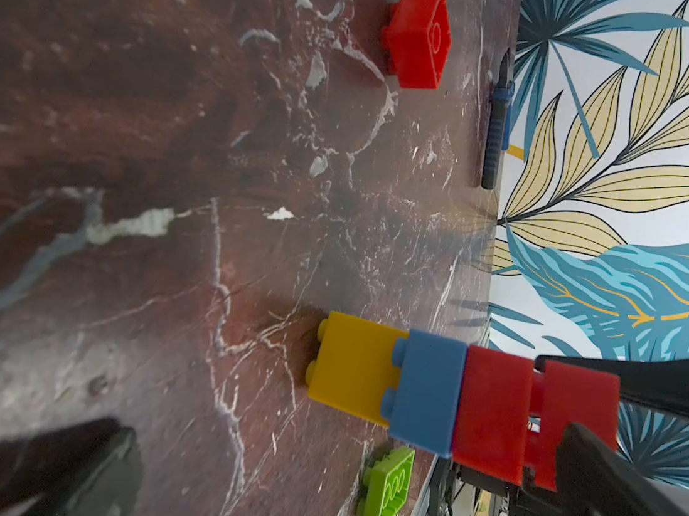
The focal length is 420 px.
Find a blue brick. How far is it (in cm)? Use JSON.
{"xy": [419, 410], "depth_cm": 13.2}
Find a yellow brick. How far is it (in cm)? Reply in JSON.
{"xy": [352, 373], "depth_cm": 15.7}
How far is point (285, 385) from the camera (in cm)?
15.7
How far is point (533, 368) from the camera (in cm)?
12.5
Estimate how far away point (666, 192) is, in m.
0.654
